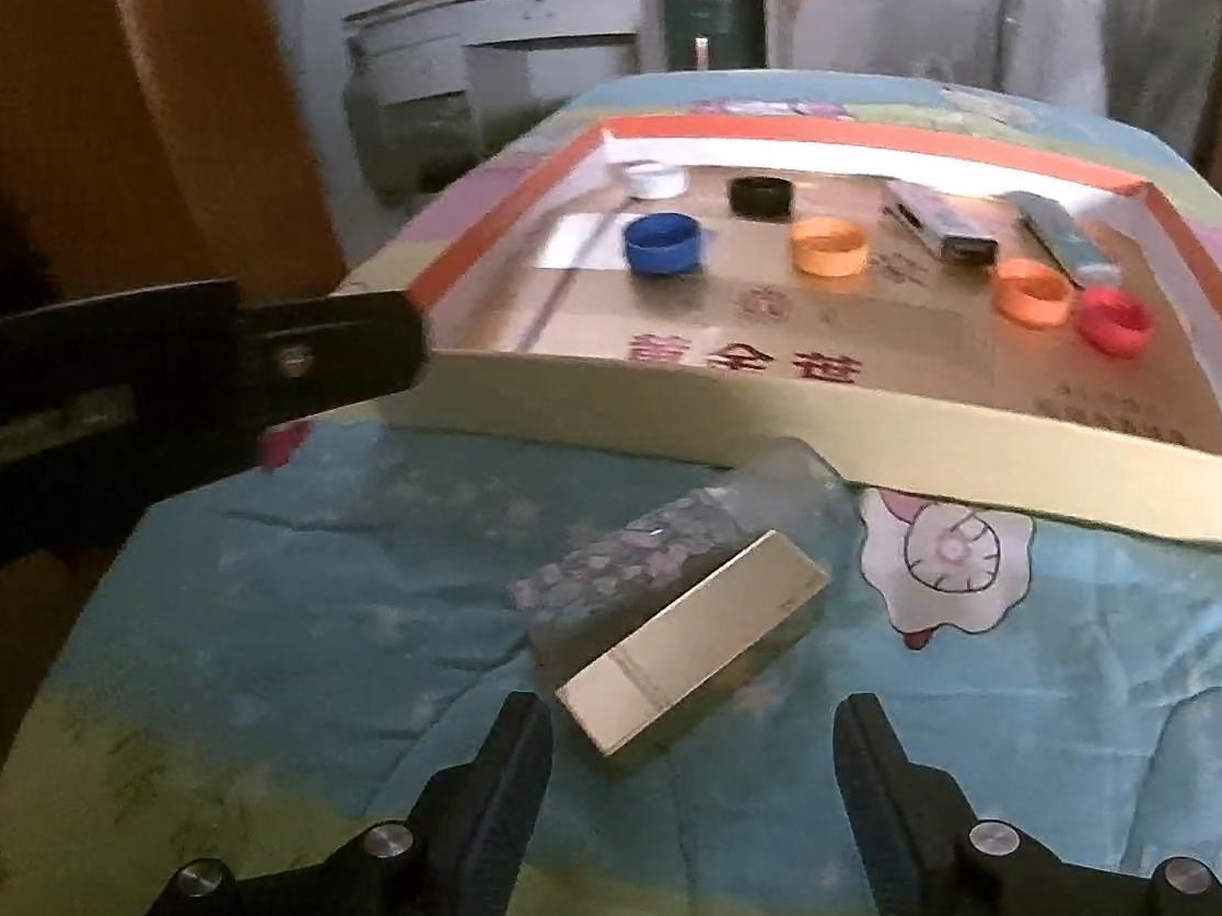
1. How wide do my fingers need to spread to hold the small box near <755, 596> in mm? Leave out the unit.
17
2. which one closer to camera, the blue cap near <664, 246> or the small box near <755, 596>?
small box
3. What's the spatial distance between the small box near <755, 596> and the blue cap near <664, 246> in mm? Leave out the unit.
164
